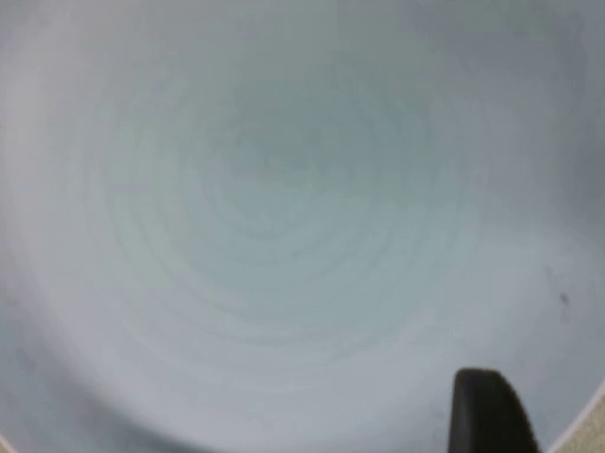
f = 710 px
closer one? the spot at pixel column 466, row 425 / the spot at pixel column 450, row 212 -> the spot at pixel column 466, row 425
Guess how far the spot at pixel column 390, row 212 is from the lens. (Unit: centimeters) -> ~18.7 cm
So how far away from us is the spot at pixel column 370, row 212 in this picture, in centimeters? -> ~18.8 cm
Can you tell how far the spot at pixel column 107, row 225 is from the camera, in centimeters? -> ~20.3 cm
